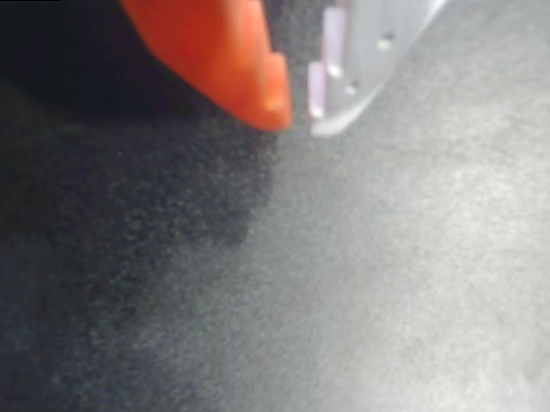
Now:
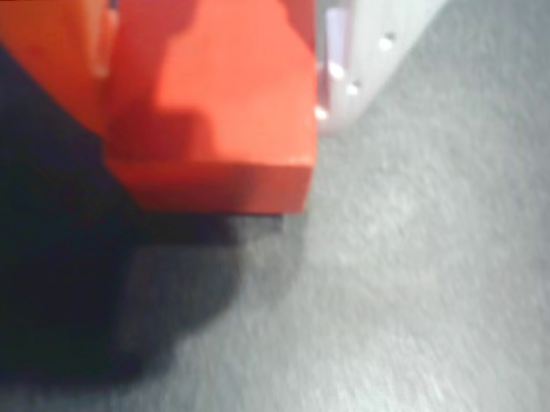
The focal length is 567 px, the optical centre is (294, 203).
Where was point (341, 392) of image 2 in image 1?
out of view
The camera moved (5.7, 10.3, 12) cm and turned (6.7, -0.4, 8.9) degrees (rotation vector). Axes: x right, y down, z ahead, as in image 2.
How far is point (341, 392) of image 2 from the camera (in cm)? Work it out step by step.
Match in image 1: out of view, so can't triangulate
Depth by eye ≈ 11.1 cm
